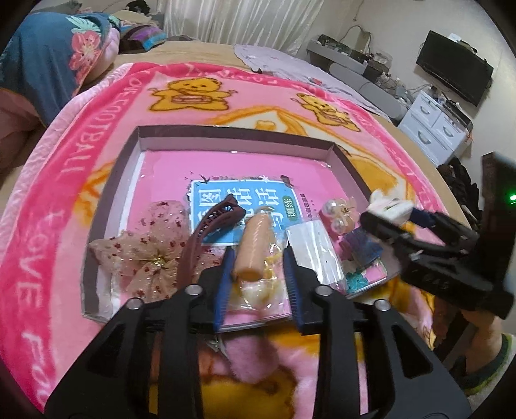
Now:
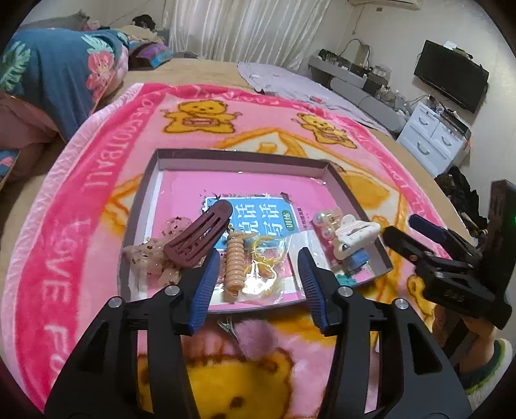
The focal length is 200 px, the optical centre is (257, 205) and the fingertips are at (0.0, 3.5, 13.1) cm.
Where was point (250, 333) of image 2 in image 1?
[244, 351]
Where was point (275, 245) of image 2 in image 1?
[275, 238]
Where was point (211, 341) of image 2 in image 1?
[199, 360]
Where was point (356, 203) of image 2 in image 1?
[366, 190]
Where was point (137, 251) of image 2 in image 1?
[102, 249]
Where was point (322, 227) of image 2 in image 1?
[332, 219]
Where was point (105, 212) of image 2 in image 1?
[79, 202]
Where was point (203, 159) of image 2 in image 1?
[191, 137]
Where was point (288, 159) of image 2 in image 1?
[289, 138]
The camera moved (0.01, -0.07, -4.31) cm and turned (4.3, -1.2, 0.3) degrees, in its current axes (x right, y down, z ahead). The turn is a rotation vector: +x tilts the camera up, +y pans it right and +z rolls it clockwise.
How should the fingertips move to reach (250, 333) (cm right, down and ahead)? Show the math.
Match in image 1: (244, 351)
Lens distortion: too large to triangulate
Depth by eye ≈ 14.0 cm
Right of the camera ≈ -0.6 cm
Down from the camera ≈ 10.6 cm
From the fingertips = (right, down, depth) − fingertips = (-0.6, 10.6, 14.0) − (0.0, 3.5, 13.1) = (-0.6, 7.1, 0.9) cm
Is that point where the fingertips would close? no
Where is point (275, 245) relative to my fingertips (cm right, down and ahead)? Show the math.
Match in image 1: (275, 238)
Lens distortion: too large to triangulate
Depth by eye ≈ 22.4 cm
Right of the camera = (x − centre x) × depth ÷ focal length = (275 − 257) × 22.4 ÷ 200 = 2.0 cm
Down from the camera = (y − centre y) × depth ÷ focal length = (245 − 205) × 22.4 ÷ 200 = 4.5 cm
From the fingertips = (right, down, depth) − fingertips = (2.0, 4.5, 22.4) − (0.0, 3.5, 13.1) = (2.0, 1.0, 9.3) cm
Is that point where the fingertips would close? no
